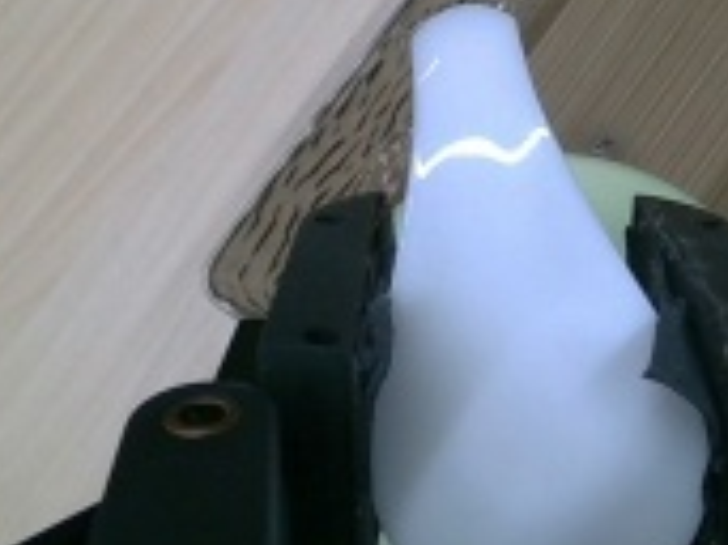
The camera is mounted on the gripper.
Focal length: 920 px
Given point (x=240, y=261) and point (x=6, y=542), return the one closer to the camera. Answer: point (x=240, y=261)
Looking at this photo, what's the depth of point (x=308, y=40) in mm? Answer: 394
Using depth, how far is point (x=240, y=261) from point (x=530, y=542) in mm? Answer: 247
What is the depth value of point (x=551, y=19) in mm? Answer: 370
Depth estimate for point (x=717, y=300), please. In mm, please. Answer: 83
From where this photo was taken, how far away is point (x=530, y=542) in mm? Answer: 88
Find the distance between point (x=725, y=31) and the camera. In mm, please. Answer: 356
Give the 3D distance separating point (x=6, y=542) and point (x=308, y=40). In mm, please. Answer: 247
